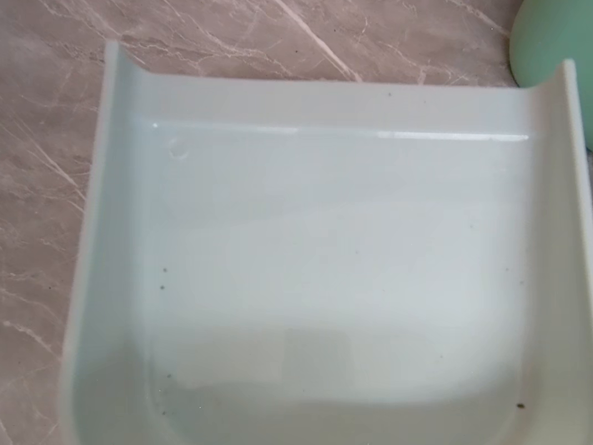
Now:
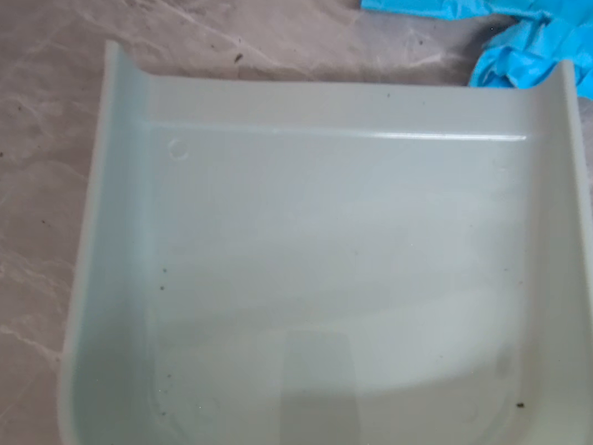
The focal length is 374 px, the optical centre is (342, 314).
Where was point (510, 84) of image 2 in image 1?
hidden
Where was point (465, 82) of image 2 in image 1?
hidden
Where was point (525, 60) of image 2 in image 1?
hidden
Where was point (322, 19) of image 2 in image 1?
hidden
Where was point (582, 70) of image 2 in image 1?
hidden
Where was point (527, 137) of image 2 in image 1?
moved
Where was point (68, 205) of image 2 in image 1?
hidden
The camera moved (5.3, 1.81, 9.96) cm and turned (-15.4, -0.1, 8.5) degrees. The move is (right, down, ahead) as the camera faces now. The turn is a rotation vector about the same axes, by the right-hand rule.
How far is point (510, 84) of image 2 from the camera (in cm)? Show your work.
Same point in image 1: hidden, so can't triangulate
Depth: about 13.8 cm
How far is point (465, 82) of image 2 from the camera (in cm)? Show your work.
Same point in image 1: hidden, so can't triangulate
Depth: about 15.0 cm
